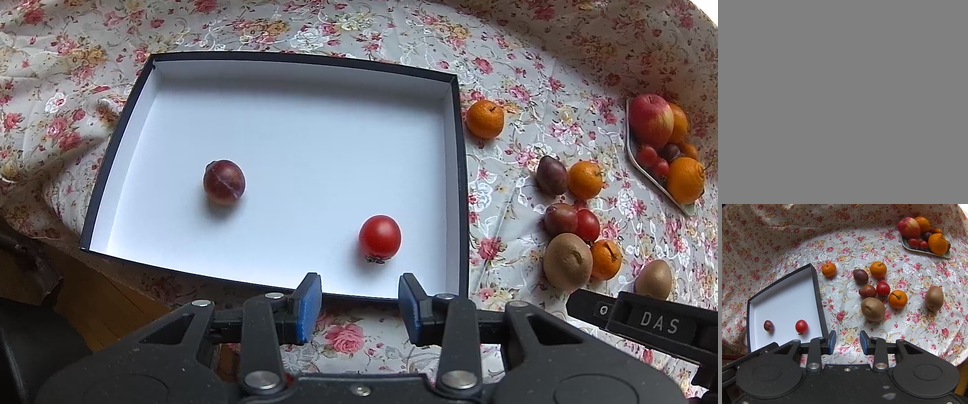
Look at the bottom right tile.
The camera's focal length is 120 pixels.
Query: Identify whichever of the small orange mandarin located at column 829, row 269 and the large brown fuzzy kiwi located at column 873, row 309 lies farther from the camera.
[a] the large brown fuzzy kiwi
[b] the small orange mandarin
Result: b
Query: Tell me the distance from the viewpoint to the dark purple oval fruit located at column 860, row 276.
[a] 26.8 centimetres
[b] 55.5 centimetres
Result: a
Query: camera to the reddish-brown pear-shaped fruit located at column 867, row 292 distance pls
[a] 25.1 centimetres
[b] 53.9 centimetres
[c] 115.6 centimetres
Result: a
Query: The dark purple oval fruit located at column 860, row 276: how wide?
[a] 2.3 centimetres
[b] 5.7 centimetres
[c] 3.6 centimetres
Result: c
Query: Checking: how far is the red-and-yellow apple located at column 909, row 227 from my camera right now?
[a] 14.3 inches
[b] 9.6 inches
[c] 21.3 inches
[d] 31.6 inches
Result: b
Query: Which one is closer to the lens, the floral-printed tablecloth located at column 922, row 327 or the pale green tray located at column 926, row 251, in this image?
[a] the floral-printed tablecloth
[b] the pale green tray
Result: a
